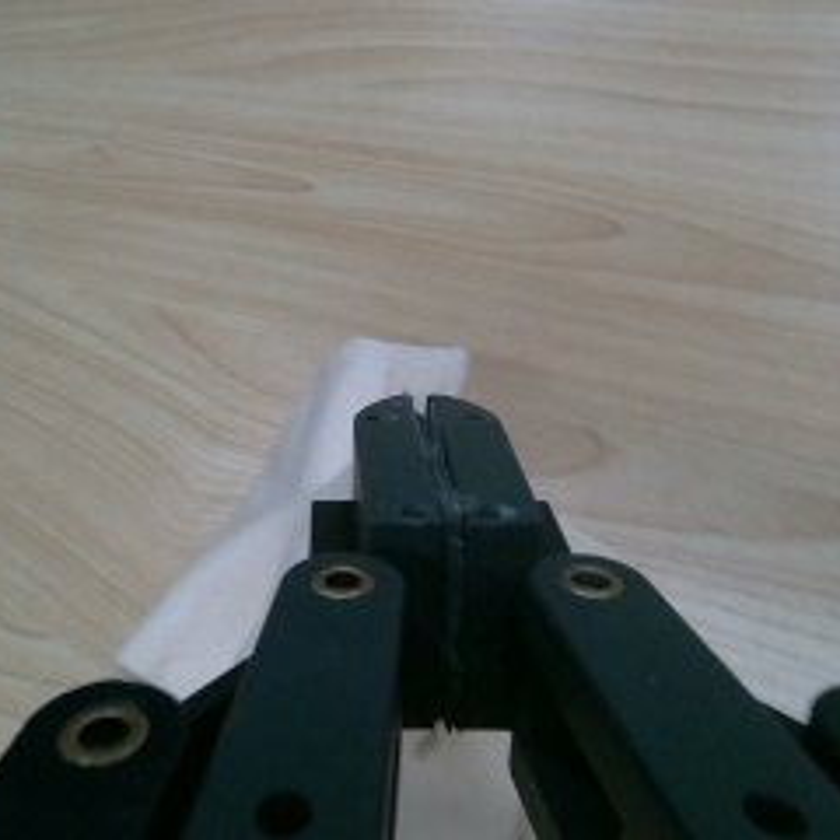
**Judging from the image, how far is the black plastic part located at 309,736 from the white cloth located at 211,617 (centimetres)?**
Roughly 11.3 centimeters in a straight line.

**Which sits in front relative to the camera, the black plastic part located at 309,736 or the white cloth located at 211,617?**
Closer: the black plastic part

